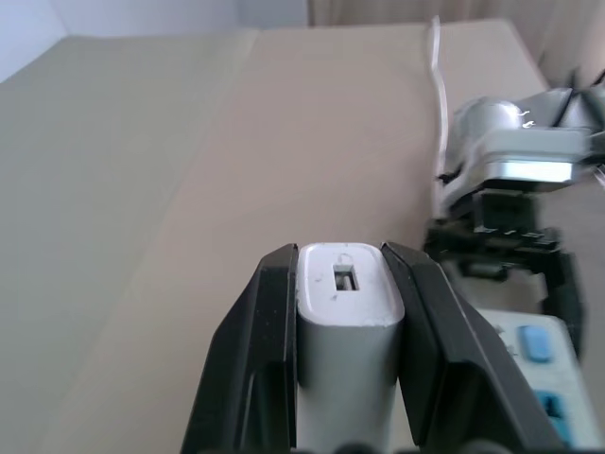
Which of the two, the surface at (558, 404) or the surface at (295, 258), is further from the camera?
the surface at (558, 404)
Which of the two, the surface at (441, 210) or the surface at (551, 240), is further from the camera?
the surface at (441, 210)
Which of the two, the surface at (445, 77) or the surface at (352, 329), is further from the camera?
the surface at (445, 77)
